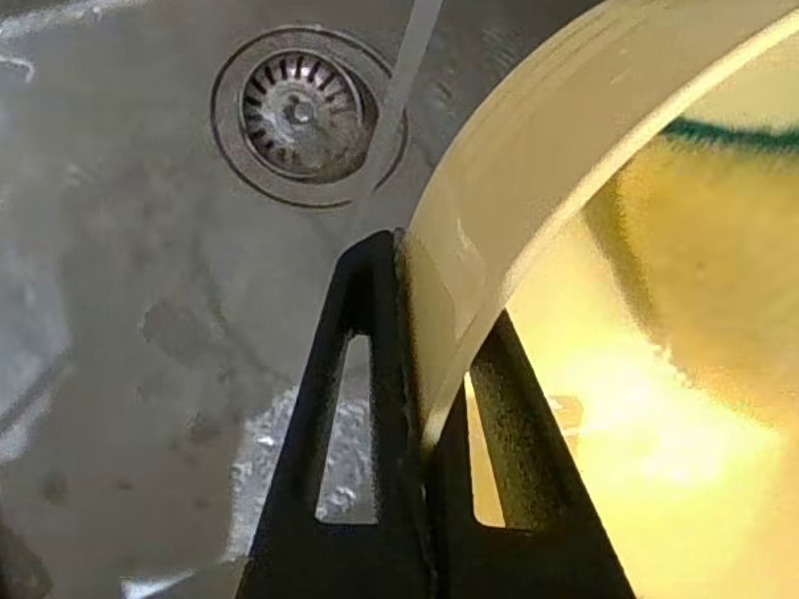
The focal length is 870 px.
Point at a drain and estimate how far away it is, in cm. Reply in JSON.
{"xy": [298, 82], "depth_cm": 51.6}
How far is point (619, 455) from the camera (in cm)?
15.9
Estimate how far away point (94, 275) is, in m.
0.468
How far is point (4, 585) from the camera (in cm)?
40.8
